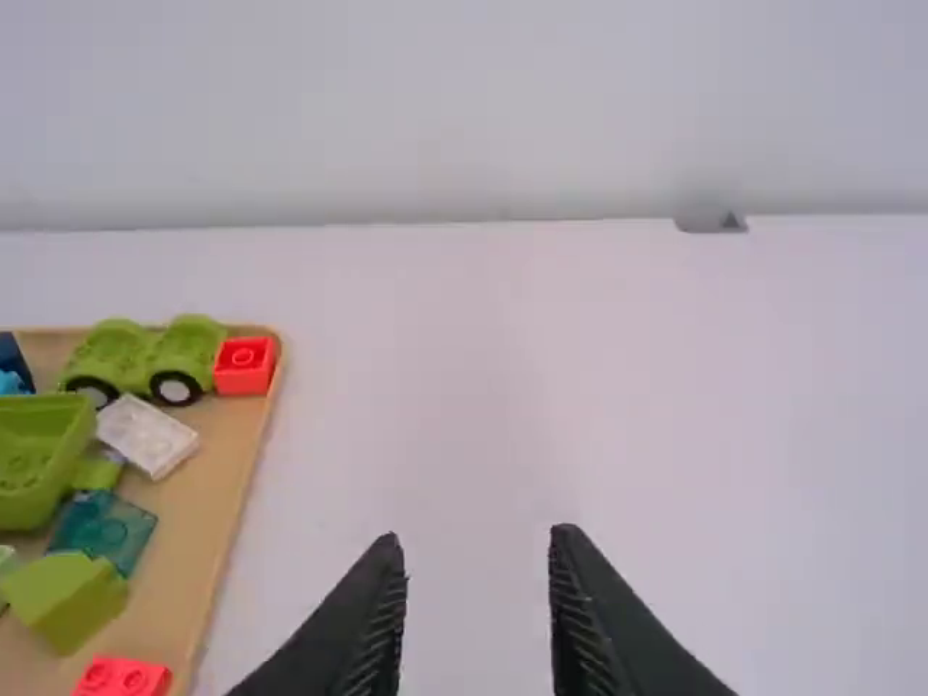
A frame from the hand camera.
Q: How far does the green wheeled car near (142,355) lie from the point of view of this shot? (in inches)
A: 13.9 inches
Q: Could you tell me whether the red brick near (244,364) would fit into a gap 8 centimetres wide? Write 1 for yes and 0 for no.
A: 1
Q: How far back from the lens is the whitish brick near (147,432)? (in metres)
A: 0.321 metres
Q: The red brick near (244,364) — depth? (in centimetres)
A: 35.4 centimetres
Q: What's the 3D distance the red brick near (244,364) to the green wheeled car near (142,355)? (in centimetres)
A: 6.5 centimetres
